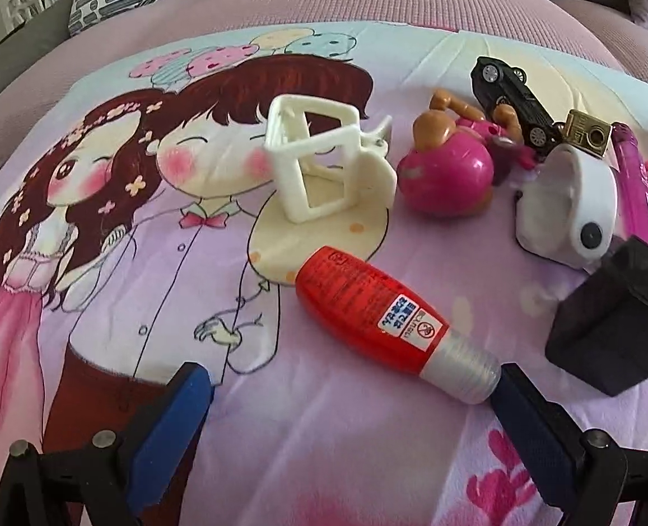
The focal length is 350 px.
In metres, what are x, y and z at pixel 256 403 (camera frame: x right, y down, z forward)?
(-0.024, 0.048, 0.109)

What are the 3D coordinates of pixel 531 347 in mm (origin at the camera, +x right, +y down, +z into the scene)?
(76, 31, 108)

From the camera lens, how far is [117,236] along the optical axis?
160mm

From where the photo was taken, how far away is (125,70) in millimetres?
283

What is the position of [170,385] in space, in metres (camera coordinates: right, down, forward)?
(-0.048, 0.037, 0.095)

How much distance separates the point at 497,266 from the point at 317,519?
0.117 metres

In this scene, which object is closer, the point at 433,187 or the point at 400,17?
the point at 433,187

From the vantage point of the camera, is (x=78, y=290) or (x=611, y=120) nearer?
(x=78, y=290)

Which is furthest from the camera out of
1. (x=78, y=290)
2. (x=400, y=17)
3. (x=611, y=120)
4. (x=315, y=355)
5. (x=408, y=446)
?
(x=400, y=17)

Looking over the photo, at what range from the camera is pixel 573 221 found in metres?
0.097

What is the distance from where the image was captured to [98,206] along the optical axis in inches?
6.80

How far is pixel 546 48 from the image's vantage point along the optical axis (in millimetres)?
242

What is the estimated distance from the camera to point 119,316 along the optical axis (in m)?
0.133

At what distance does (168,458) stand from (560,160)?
180 millimetres

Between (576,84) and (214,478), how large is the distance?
0.338 metres

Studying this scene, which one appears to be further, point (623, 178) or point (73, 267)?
point (73, 267)

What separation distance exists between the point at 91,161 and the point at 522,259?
0.264m

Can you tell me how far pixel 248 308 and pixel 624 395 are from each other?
0.157 m

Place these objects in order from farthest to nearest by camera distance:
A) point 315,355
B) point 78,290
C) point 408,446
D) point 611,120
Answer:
point 611,120
point 78,290
point 315,355
point 408,446

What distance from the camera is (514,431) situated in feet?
0.269

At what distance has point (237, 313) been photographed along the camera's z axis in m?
0.130

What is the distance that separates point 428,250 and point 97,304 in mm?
153

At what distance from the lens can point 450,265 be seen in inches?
5.17
